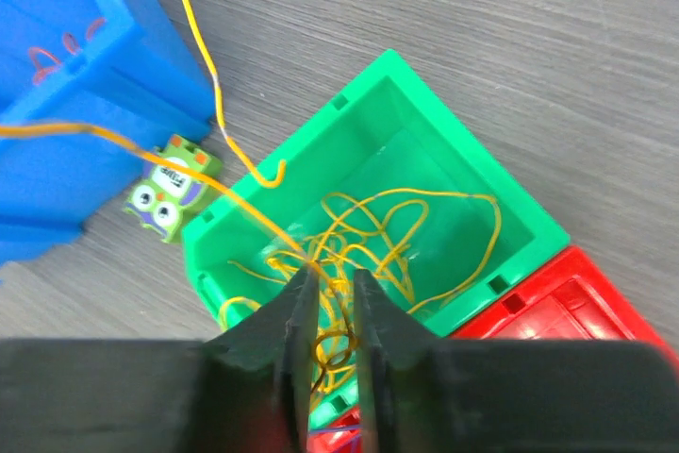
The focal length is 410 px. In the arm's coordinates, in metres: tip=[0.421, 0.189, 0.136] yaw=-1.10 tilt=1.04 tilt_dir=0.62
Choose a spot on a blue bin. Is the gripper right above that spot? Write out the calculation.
Blue bin: at (24, 188)
Going straight down, the gripper lands at: (382, 279)
Gap right in the picture ≈ -0.215 m
Gap up in the picture ≈ 0.056 m
Picture right, in the arm's axes = (cos(yaw), sin(yaw)) = (cos(-1.10), sin(-1.10)) = (0.454, -0.891)
Picture up, in the arm's axes = (-sin(yaw), cos(yaw)) = (0.891, 0.454)
Move = gap right × picture right + gap up × picture up = -0.215 × (0.454, -0.891) + 0.056 × (0.891, 0.454) = (-0.048, 0.217) m
Goal = tip + move = (0.421, 0.189) + (-0.048, 0.217) = (0.373, 0.406) m
Distance to move = √((-0.048)² + 0.217²) = 0.222 m
Lined up (within 0.02 m)? 0.222 ≥ 0.02, so no
